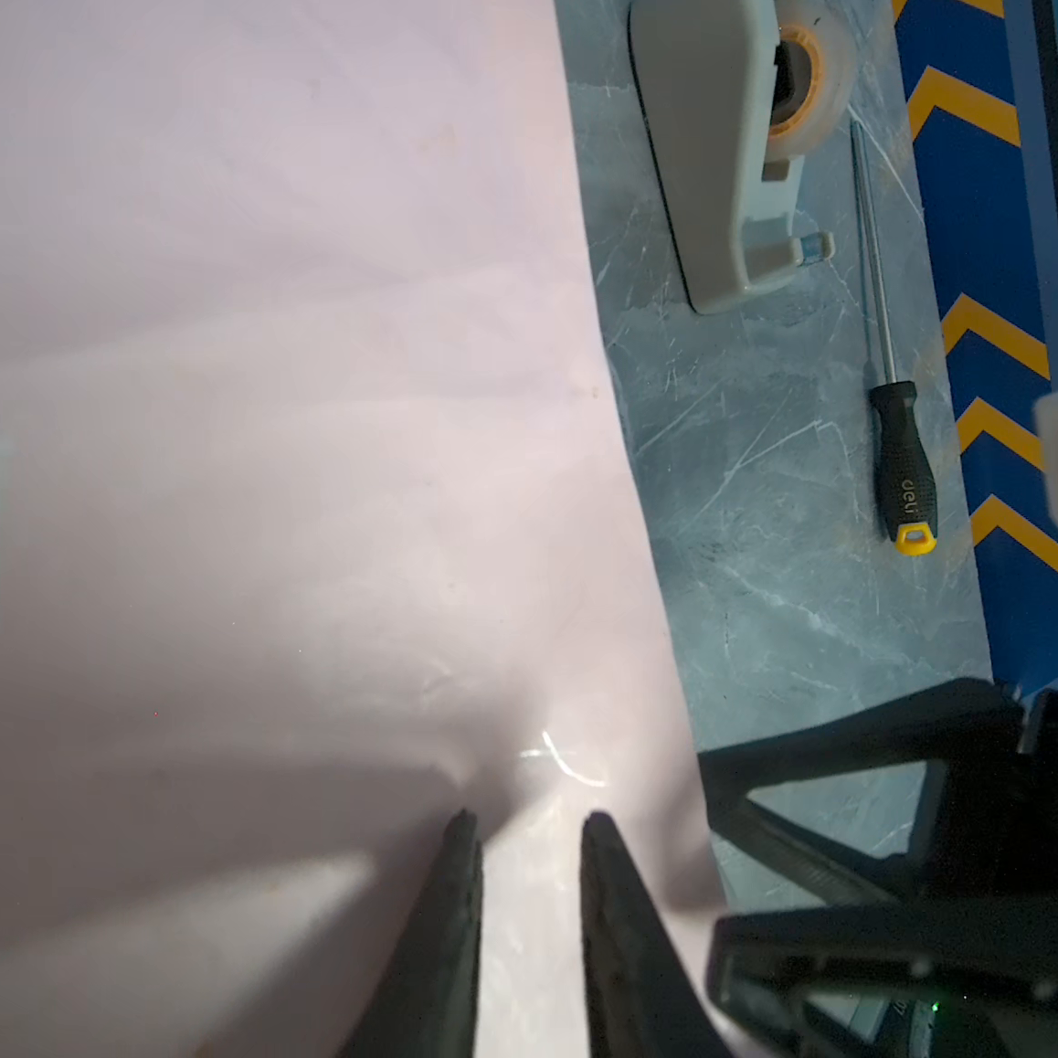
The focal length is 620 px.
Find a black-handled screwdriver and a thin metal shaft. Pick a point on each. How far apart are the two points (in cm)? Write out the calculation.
Black-handled screwdriver: at (904, 484), depth ≈ 36.6 cm
Thin metal shaft: at (862, 161), depth ≈ 37.7 cm
Difference across the image ≈ 18.7 cm
Depth difference = 37.7 - 36.6 = 1.1 cm
Distance = √(difference across the image² + depth difference²) = √(18.7² + 1.1²) = 18.7 cm
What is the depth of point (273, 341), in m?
0.073
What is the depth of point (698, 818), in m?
0.126
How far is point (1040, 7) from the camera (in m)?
0.427
